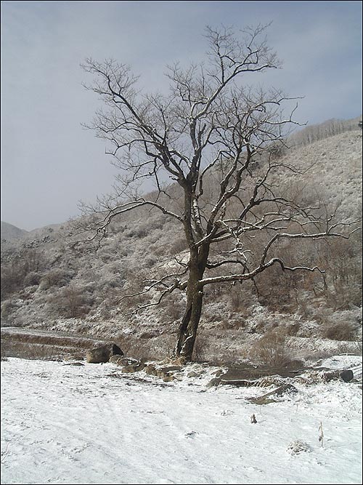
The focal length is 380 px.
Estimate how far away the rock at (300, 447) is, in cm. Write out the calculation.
Opposite edges: (287, 450), (309, 445)
Physical size ≈ 24.5 cm
Size in pixels = √((309 − 287)² + (450 − 445)²) = 23 px
Depth = focal length × physical size ÷ size in pixels = 380 × 24.5 ÷ 23 = 404.8 cm
